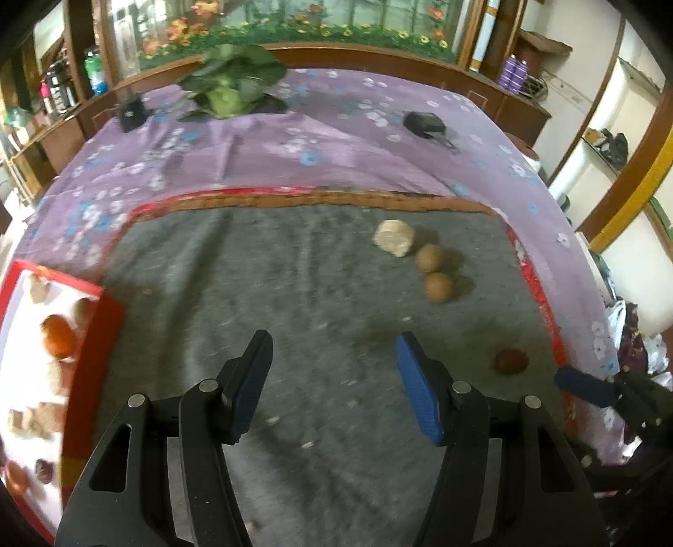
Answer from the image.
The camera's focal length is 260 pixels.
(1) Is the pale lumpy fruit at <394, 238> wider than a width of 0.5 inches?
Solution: Yes.
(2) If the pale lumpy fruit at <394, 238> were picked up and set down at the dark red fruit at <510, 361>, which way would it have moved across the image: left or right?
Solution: Right.
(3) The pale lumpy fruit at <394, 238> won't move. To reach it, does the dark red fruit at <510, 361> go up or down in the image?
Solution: Up.
